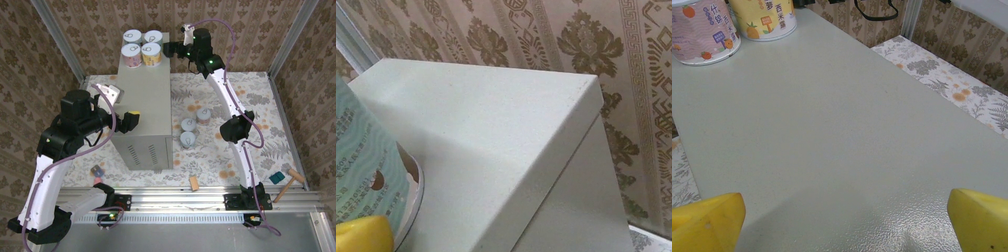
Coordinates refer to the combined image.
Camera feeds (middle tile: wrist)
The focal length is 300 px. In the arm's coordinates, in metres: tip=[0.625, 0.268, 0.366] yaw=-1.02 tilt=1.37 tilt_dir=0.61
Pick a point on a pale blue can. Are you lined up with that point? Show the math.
Pale blue can: pixel (336, 155)
Where the gripper would land if it went straight down: (539, 228)
Gap right in the image ≈ -0.047 m
Gap up in the image ≈ 0.006 m
Image right, in the arm's axes = (cos(yaw), sin(yaw)) = (cos(-1.02), sin(-1.02)) = (0.523, -0.852)
Image up, in the arm's axes = (-sin(yaw), cos(yaw)) = (0.852, 0.523)
Move = gap right * image right + gap up * image up = -0.047 * (0.523, -0.852) + 0.006 * (0.852, 0.523) = (-0.019, 0.043) m
Goal = tip + move = (0.625, 0.268) + (-0.019, 0.043) = (0.606, 0.311) m
Distance to move = sqrt((-0.019)^2 + 0.043^2) = 0.047 m
Lined up (within 0.02 m)? 0.047 >= 0.02, so no
